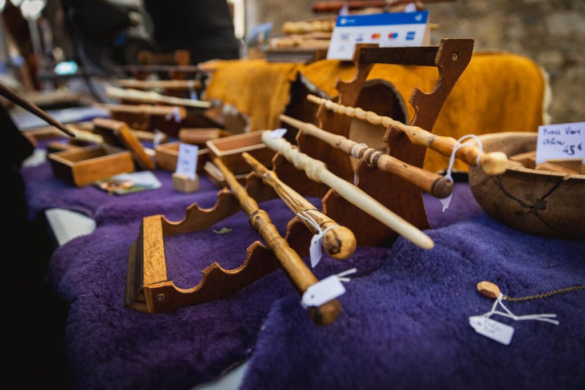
the carved wooden stand near (340, 210) observed depth	47.6 centimetres
camera depth of the white paper price tag near (492, 329)	38.2 centimetres
the rectangular wooden box near (90, 164) camera depth	82.4 centimetres
the carved wooden stand near (340, 210) to the white paper price tag near (492, 329) straight line	18.5 centimetres
the point at (452, 248) z distance from camera	49.2 centimetres
depth reading for the point at (224, 123)	116.3 centimetres
the point at (33, 318)-the point at (575, 251) closer to camera	The point at (575, 251)
